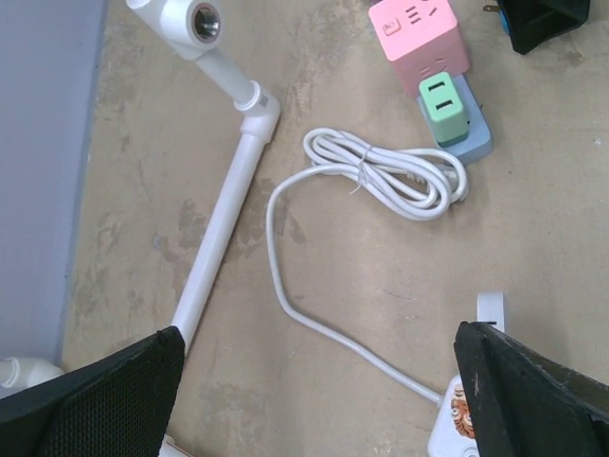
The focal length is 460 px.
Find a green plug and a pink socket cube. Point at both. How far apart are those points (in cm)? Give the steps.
Green plug: at (448, 117), depth: about 34.0 cm
Pink socket cube: at (417, 27), depth: about 35.0 cm
Difference in the image plane: about 7.6 cm
Depth difference = 35.0 - 34.0 = 1.0 cm
Distance = sqrt(difference in the image plane^2 + depth difference^2) = sqrt(7.6^2 + 1.0^2) = 7.7 cm
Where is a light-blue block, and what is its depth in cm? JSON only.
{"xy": [477, 145], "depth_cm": 37.3}
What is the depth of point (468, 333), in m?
0.137
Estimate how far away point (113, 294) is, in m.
0.538
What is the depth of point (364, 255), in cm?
42.1
